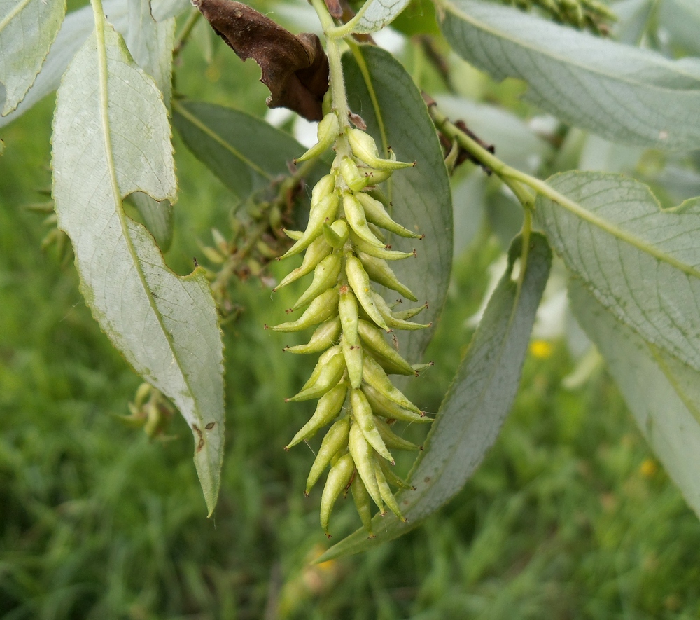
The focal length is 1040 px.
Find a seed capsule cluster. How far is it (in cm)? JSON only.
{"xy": [351, 326], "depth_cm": 13.3}
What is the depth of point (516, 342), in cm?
17.8
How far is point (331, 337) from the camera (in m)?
0.137
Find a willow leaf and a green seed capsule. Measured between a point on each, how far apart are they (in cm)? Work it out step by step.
Willow leaf: at (122, 246), depth ≈ 14.2 cm
Green seed capsule: at (365, 463), depth ≈ 13.3 cm
Difference across the image ≈ 4.3 cm
Depth difference = 14.2 − 13.3 = 0.9 cm
Straight-line distance = √(difference across the image² + depth difference²) = √(4.3² + 0.9²) = 4.4 cm
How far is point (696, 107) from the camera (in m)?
0.173
